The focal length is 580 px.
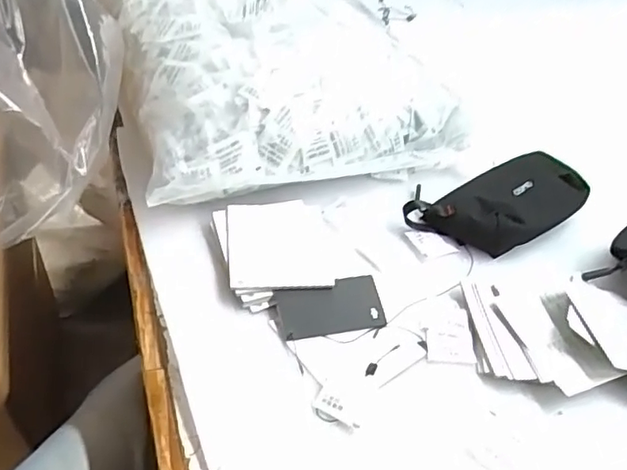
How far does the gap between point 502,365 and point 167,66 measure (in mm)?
451

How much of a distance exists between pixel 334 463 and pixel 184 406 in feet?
0.391

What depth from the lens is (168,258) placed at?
1.753 feet

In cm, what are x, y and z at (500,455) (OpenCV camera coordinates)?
(14.0, 16.5, 43.8)

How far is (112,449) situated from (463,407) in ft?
0.976

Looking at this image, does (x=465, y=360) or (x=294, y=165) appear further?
(x=294, y=165)

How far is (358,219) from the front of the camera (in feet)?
2.018

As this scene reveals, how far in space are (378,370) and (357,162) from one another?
238mm

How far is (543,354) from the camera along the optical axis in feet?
1.613

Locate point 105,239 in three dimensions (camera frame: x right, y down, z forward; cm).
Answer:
(-43.7, 0.9, 121.9)

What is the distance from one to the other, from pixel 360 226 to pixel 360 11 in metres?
0.326

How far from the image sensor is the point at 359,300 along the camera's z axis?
519mm

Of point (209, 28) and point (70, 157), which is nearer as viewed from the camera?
point (70, 157)

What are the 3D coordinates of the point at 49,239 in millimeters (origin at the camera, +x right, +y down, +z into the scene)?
(-555, 9, 1217)

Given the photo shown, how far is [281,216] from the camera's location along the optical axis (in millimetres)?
570

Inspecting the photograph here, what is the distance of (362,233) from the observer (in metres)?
0.602

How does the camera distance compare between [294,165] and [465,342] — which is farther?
[294,165]

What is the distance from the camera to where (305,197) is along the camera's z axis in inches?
23.55

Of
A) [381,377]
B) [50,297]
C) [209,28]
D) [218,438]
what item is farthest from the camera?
[50,297]

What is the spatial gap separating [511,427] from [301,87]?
381mm

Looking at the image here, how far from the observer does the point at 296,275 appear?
0.521 m

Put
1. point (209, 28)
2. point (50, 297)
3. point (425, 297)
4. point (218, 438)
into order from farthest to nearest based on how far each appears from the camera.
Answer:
1. point (50, 297)
2. point (209, 28)
3. point (425, 297)
4. point (218, 438)

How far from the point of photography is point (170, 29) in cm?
66.7
